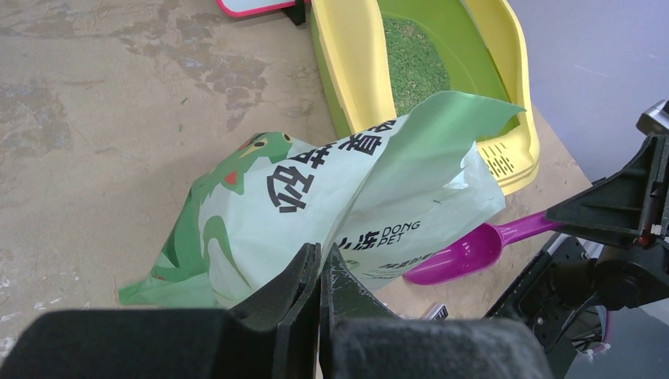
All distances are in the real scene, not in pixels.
Euclidean distance the point at x=486, y=110 to the point at x=501, y=80: 40.4 cm
Euclidean distance the point at x=583, y=95 to the point at x=547, y=163: 14.4 cm
Euclidean distance the point at x=364, y=61 to the point at x=648, y=179: 29.2 cm
camera-nearest of the point at x=486, y=110 and the point at x=648, y=179: The point at x=486, y=110
the point at x=364, y=61 vs the point at x=583, y=95 closest: The point at x=364, y=61
camera range to the point at x=547, y=163: 62.0 cm
the point at x=71, y=35 camera depth: 35.7 cm
the point at x=501, y=80 depth value: 49.7 cm
